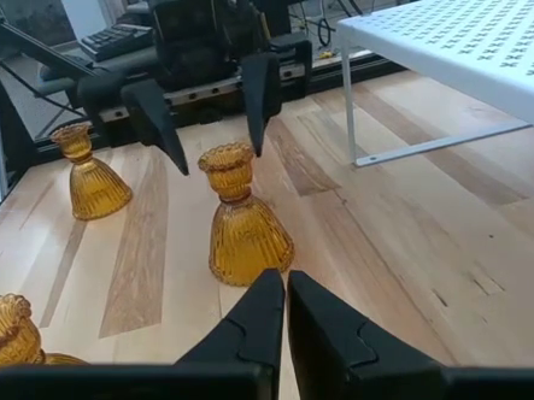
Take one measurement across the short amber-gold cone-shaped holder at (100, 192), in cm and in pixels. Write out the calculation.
Physical span ≈ 9.8 cm
Opposite edges: (80, 124), (105, 215)
Span in pixels = sqrt((105 - 80)^2 + (215 - 124)^2) = 94 px
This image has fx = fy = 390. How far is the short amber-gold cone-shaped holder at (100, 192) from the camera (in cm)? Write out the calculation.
Depth = focal length * physical span / span in pixels = 390 * 9.8 / 94 = 40.7 cm
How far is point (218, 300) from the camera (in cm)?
28.1
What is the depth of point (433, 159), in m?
0.378
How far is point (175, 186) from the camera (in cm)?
44.7
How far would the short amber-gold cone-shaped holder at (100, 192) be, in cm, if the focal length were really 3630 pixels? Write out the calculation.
Depth = focal length * physical span / span in pixels = 3630 * 9.8 / 94 = 378.4 cm
